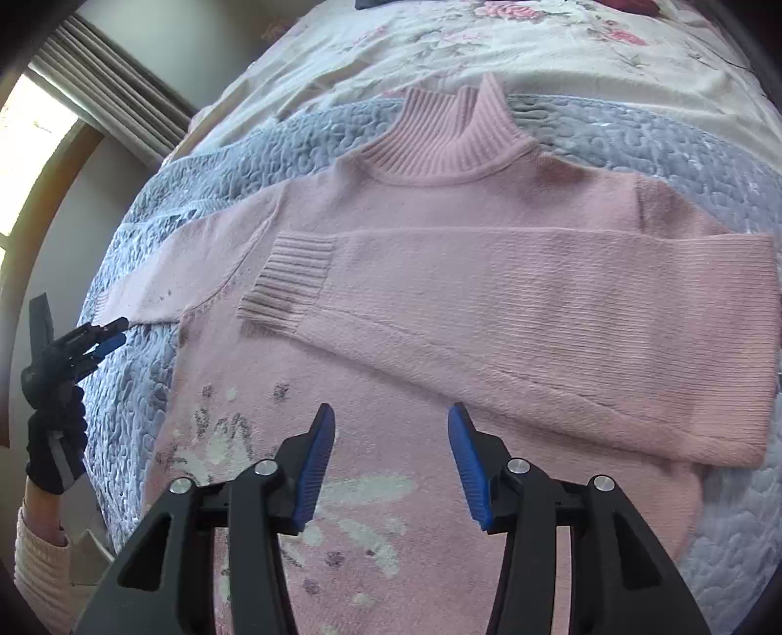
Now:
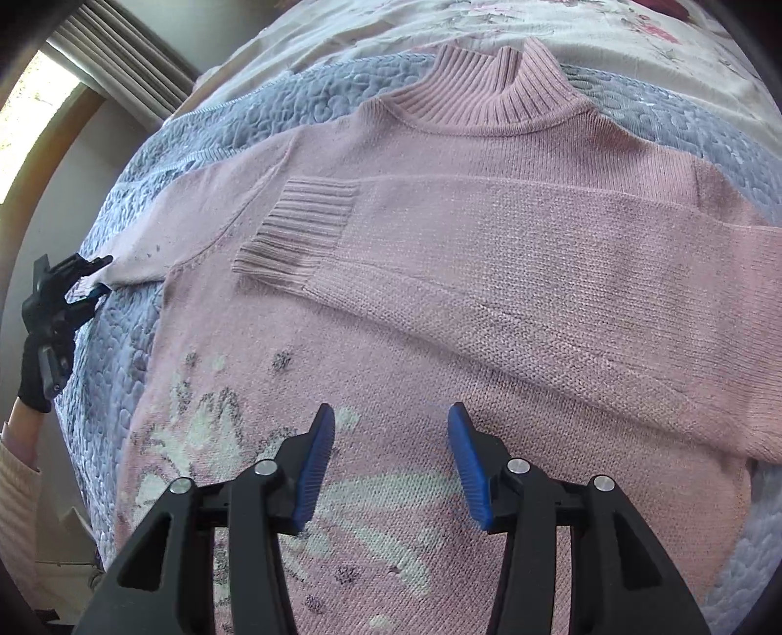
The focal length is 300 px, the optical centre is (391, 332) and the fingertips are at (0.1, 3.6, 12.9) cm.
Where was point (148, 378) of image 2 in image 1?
[170, 407]
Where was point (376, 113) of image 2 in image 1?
[349, 169]
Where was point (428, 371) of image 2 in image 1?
[389, 396]
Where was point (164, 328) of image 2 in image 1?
[182, 365]
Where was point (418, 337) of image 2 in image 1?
[381, 370]
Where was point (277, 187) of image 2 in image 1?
[270, 240]
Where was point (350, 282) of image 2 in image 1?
[330, 327]
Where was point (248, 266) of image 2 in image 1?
[250, 313]
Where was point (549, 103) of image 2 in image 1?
[496, 147]
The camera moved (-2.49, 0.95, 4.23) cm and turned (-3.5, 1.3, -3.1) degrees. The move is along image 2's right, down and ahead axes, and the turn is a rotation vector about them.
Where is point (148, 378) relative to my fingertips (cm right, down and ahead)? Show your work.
In image 1: (170, 407)
Lens distortion: too large to triangulate
Depth ≈ 20.1 cm
Right of the camera ≈ -21.7 cm
Down from the camera ≈ 4.1 cm
From the fingertips = (right, down, depth) - fingertips = (-21.7, 4.1, 20.1) - (0.1, 3.6, 12.9) = (-21.8, 0.5, 7.2) cm
Would closing now pinch that exact spot? no
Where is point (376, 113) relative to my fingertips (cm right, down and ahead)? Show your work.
In image 1: (349, 169)
Lens distortion: too large to triangulate
Depth ≈ 20.0 cm
Right of the camera ≈ -1.3 cm
Down from the camera ≈ -18.1 cm
From the fingertips = (right, down, depth) - fingertips = (-1.3, -18.1, 20.0) - (0.1, 3.6, 12.9) = (-1.4, -21.7, 7.1) cm
Would closing now pinch that exact spot? no
